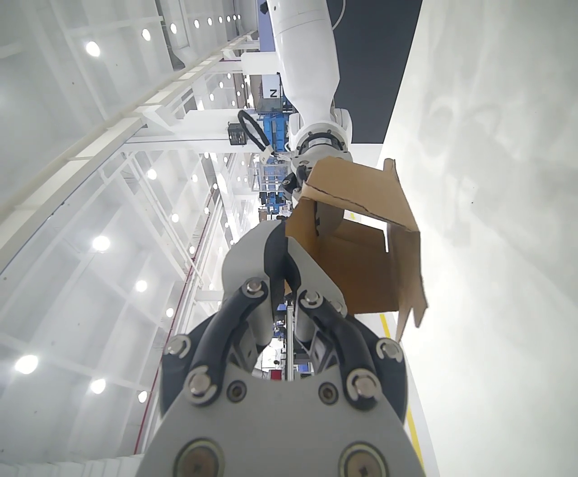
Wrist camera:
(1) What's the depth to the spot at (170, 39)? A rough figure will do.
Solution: ~5.66 m.
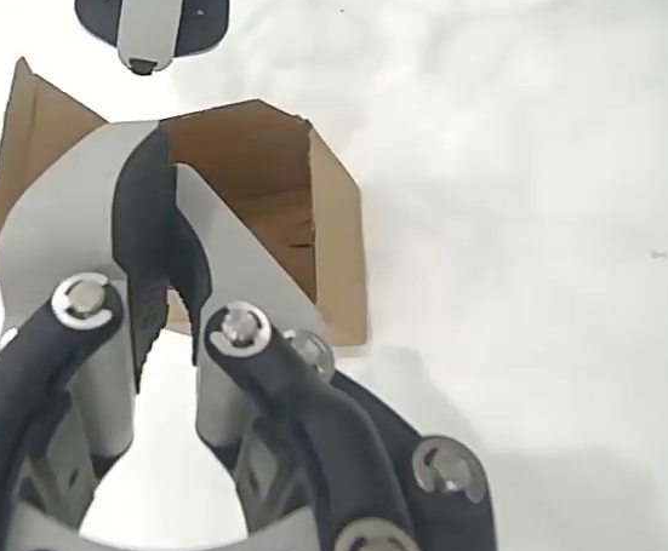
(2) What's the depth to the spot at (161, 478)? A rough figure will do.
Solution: ~0.32 m.
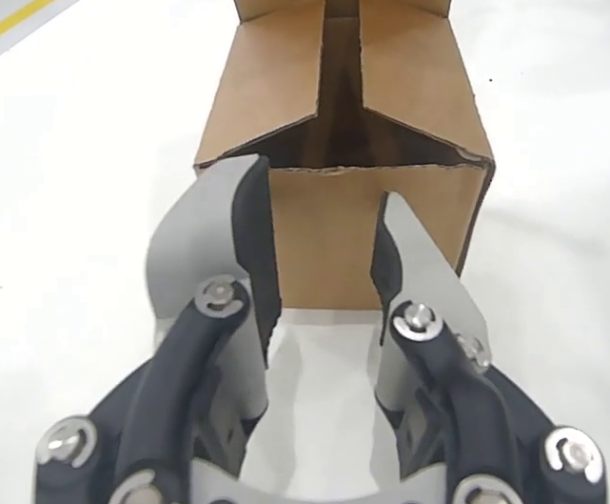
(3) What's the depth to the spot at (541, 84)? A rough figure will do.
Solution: ~0.26 m.
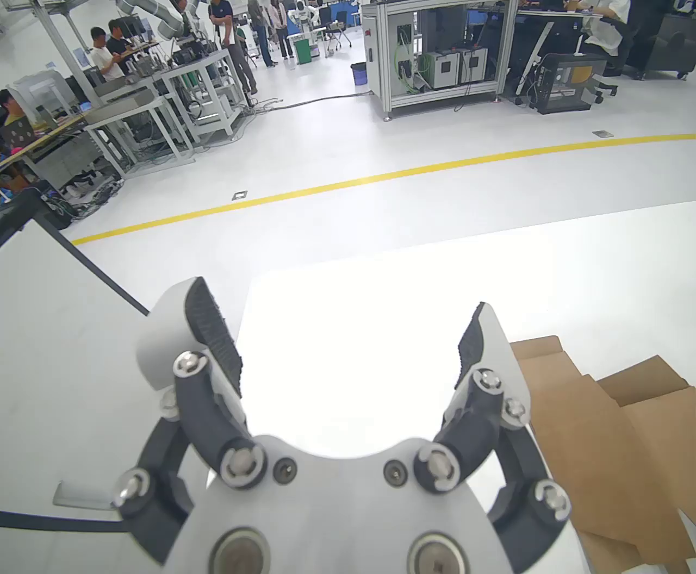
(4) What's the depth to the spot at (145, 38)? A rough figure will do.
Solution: ~3.70 m.
